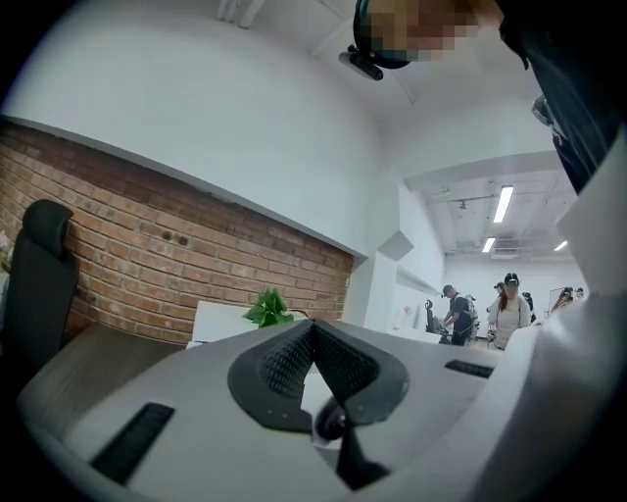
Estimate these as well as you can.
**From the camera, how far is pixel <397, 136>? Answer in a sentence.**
Along the camera's viewing axis, pixel <397, 136> is 1.25 meters out.

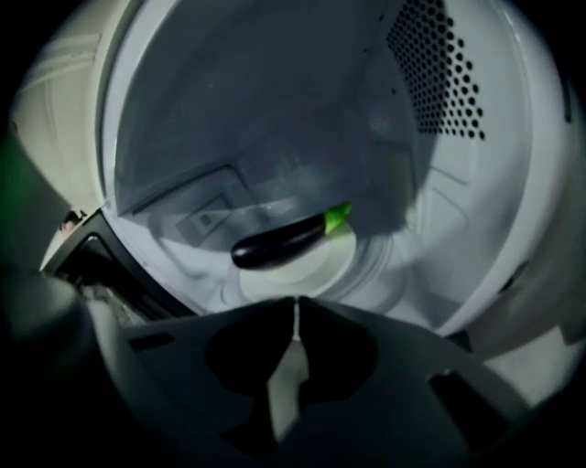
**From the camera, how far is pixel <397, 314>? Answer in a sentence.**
Along the camera's viewing axis, pixel <397, 314> is 0.08 meters out.

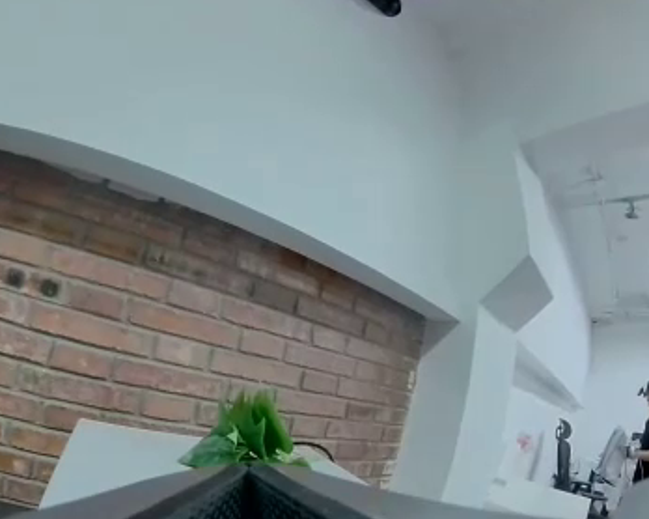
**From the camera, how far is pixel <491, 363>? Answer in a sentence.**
Along the camera's viewing axis, pixel <491, 363> is 0.89 meters out.

